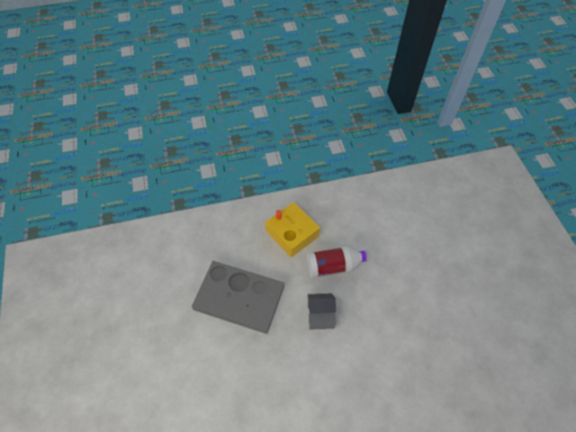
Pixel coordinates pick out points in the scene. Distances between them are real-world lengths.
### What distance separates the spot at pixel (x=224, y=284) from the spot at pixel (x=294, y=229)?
about 23.7 centimeters

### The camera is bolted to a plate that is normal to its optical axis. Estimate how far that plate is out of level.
about 32 degrees

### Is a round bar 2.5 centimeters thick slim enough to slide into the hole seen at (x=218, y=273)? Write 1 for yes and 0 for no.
1

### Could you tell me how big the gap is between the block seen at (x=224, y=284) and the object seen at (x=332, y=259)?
about 7.2 centimeters

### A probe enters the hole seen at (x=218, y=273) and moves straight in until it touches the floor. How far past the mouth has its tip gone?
about 1.0 centimeters

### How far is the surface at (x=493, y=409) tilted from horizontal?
about 0 degrees

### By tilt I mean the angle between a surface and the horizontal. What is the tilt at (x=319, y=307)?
about 31 degrees

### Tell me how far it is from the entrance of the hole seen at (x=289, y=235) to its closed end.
about 2.7 centimeters

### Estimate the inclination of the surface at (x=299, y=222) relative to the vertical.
about 89 degrees

